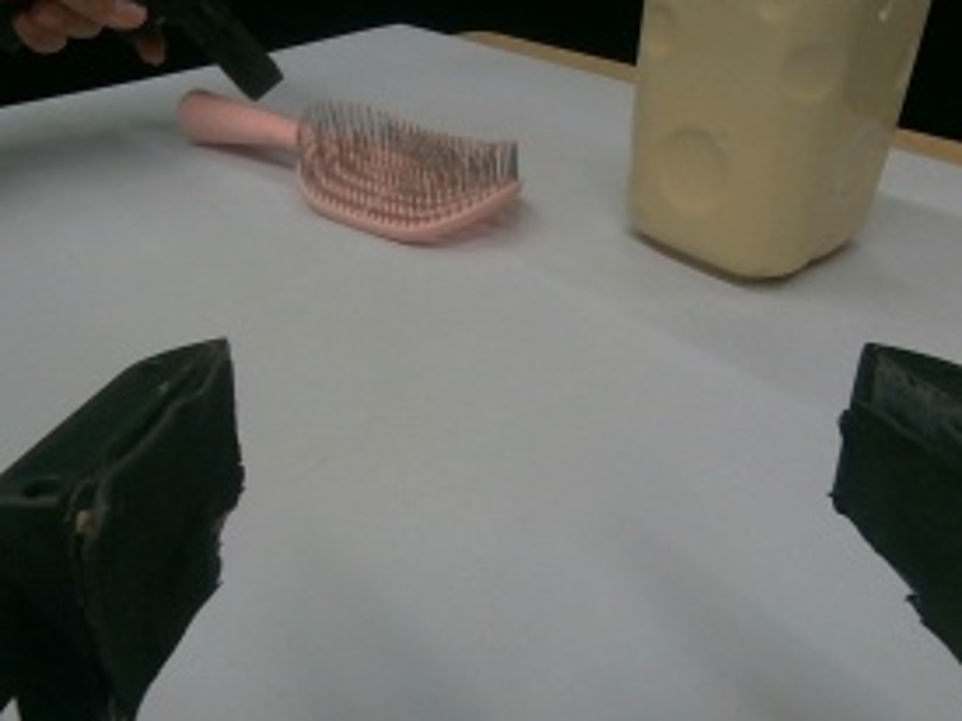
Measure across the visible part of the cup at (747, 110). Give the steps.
Actual size: about 9.9 cm
Endpoints: (633, 100), (898, 124)
Size in the image = sqrt((898 - 633)^2 + (124 - 100)^2) = 266 px
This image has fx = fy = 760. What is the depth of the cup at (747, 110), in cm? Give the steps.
Depth = focal length * actual size / size in the image = 760 * 9.9 / 266 = 28.3 cm
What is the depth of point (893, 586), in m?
0.183
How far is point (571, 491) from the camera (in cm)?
21.3
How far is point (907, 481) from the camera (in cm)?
8.1
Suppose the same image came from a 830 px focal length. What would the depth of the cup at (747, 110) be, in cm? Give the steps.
Depth = focal length * actual size / size in the image = 830 * 9.9 / 266 = 30.9 cm
